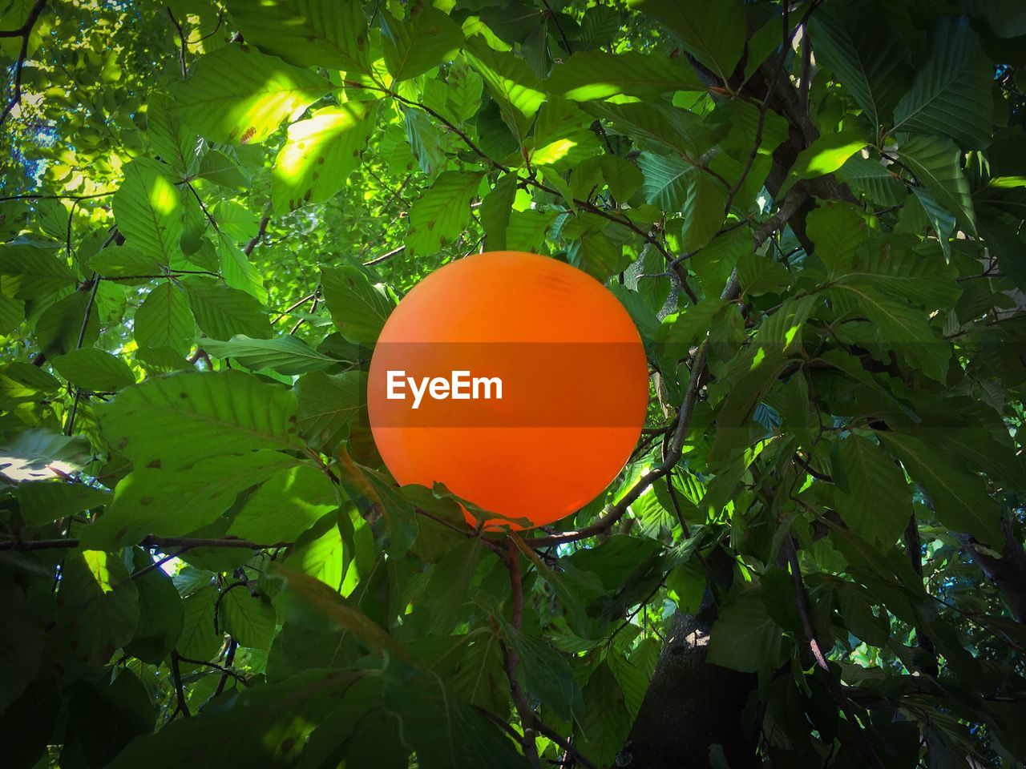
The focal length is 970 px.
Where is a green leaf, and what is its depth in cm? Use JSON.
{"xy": [179, 498], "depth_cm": 66.5}
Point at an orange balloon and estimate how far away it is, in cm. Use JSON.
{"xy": [509, 384], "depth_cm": 72.3}
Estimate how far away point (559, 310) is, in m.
0.753
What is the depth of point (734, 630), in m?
0.995
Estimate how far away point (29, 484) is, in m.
0.721
